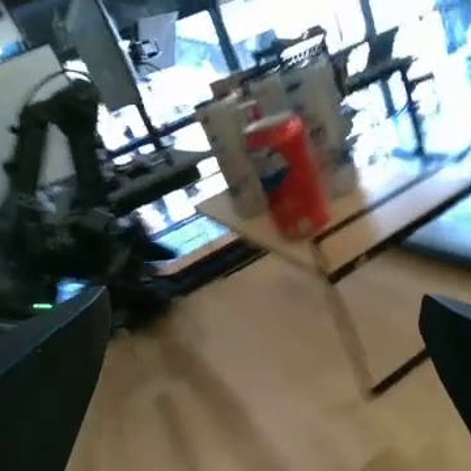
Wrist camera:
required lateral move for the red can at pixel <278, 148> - Right
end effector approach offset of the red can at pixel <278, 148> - 12 in
